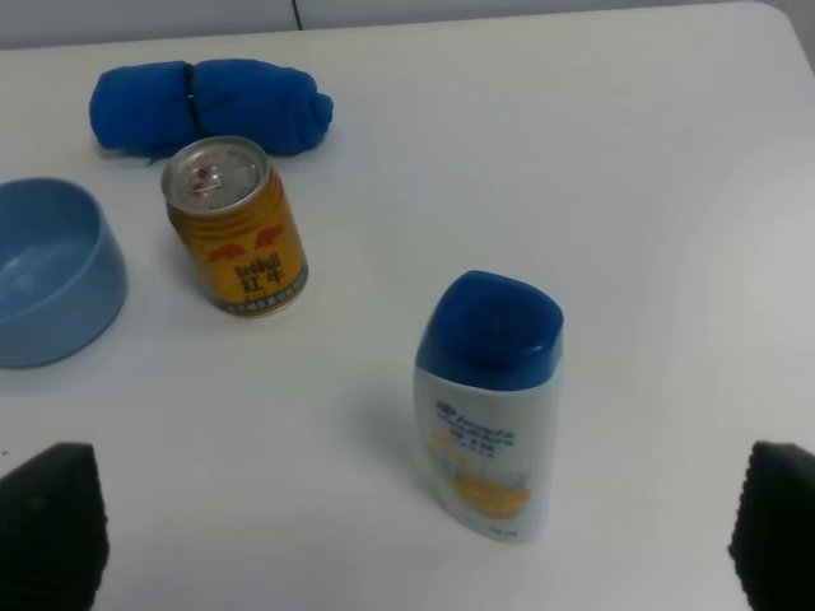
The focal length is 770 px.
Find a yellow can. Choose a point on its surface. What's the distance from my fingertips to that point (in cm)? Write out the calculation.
Where the fingertips would meet: at (426, 499), depth ~ 12.0 cm
Yellow can: at (227, 204), depth ~ 41.9 cm
Forward = object depth - fingertip depth = 41.9 - 12.0 = 29.9 cm
Right of the fingertips ~ -10.1 cm
Down from the fingertips ~ -8.5 cm
Straight-line distance = sqrt(forward**2 + right**2 + down**2) = sqrt(29.9**2 + (-10.1)**2 + (-8.5)**2) = 32.7 cm
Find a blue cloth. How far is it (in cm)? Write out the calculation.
Location: (270, 105)
Opposite edges: (89, 110), (332, 106)
Span in the image = sqrt((332 - 89)**2 + (110 - 106)**2) = 243 px
True span ~ 16.9 cm
Depth = focal length * true span / span in the image = 770 * 16.9 / 243 = 53.6 cm
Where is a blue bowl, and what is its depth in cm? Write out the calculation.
Location: (46, 308)
Opposite edges: (63, 181), (63, 357)
Span in the image = 357 - 181 = 176 px
True span ~ 10.8 cm
Depth = focal length * true span / span in the image = 770 * 10.8 / 176 = 47.2 cm
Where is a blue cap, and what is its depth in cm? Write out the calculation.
Location: (493, 334)
Opposite edges: (433, 314), (559, 356)
Span in the image = sqrt((559 - 433)**2 + (356 - 314)**2) = 133 px
True span ~ 4.6 cm
Depth = focal length * true span / span in the image = 770 * 4.6 / 133 = 26.6 cm
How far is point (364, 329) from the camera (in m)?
0.47
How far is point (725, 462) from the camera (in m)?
0.40
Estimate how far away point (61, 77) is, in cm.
64.2
